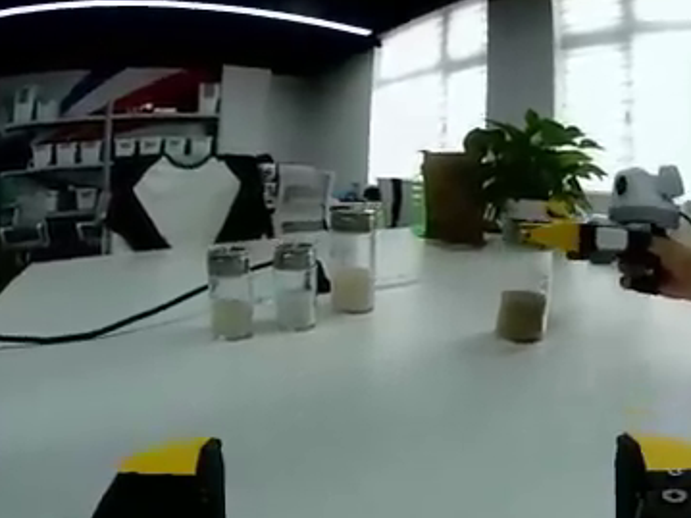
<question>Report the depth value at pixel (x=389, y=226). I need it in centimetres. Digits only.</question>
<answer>188.6</answer>
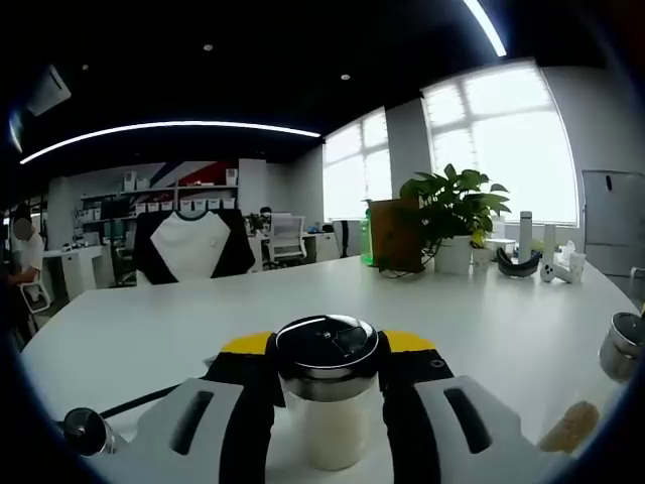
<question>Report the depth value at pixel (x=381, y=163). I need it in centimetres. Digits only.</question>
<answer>296.9</answer>
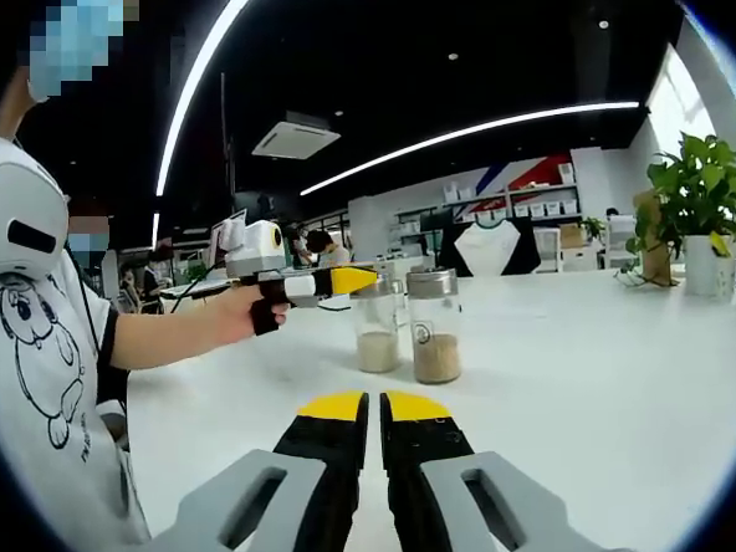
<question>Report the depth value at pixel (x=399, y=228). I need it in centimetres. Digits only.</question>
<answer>534.8</answer>
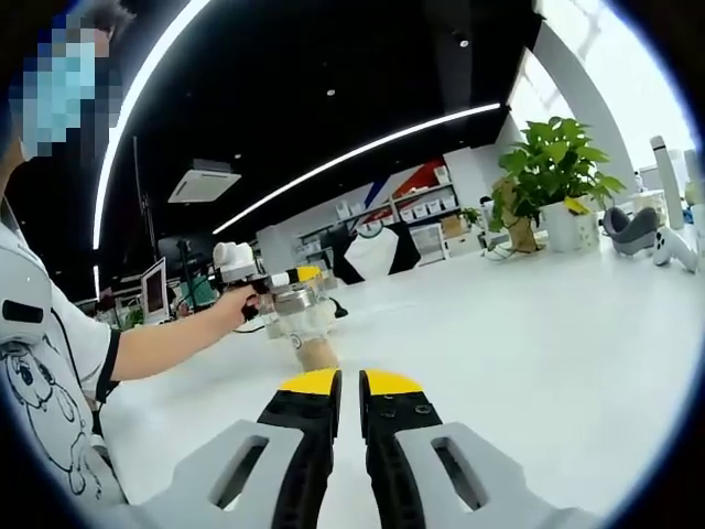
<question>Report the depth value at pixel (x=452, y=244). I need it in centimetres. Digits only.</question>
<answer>258.3</answer>
